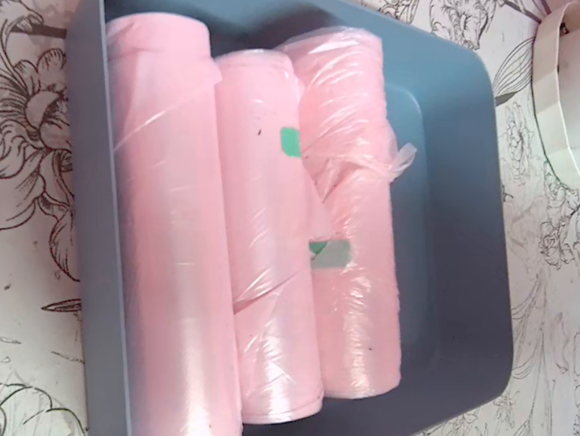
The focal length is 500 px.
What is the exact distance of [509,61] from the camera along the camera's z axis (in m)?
0.488

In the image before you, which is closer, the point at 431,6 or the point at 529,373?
the point at 431,6

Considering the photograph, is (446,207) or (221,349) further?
(446,207)

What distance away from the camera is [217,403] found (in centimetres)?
15.4

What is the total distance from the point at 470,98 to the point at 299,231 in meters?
0.200

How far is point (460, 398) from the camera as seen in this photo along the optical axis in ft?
0.978

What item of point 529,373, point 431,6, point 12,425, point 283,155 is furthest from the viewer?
point 529,373

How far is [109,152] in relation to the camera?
140 mm

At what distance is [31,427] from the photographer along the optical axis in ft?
0.493

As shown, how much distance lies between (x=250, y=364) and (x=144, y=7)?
0.133m

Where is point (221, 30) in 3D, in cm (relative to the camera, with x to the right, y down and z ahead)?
(-3.2, -7.6, 22.6)

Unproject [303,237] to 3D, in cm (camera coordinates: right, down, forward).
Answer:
(0.3, 0.7, 19.6)

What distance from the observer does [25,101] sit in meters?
0.164

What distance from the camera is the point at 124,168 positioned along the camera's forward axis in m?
0.149

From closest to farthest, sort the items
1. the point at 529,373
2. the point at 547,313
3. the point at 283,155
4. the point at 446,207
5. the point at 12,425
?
the point at 12,425
the point at 283,155
the point at 446,207
the point at 529,373
the point at 547,313

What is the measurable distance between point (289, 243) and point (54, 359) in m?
0.092

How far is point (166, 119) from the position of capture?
153mm

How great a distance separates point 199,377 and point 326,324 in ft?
0.227

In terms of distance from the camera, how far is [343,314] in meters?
0.209

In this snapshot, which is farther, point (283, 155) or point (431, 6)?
point (431, 6)

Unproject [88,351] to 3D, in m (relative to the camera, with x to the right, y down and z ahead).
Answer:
(-0.071, 0.044, 0.163)

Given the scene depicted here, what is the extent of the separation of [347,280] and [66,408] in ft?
0.384

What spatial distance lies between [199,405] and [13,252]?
0.078 m
